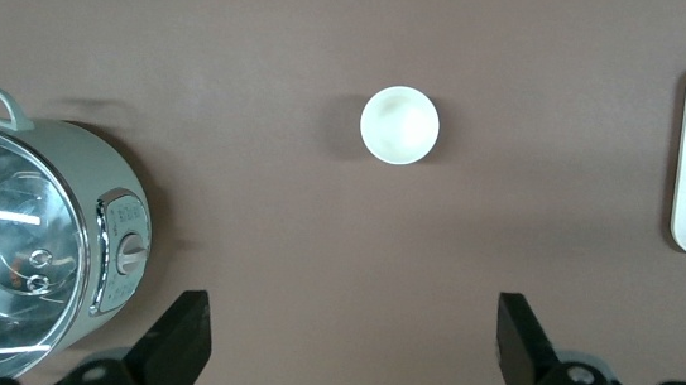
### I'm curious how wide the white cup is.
81 mm

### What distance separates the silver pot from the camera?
448 mm

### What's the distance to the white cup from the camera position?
526 mm

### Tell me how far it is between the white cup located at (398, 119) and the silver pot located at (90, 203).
307 mm

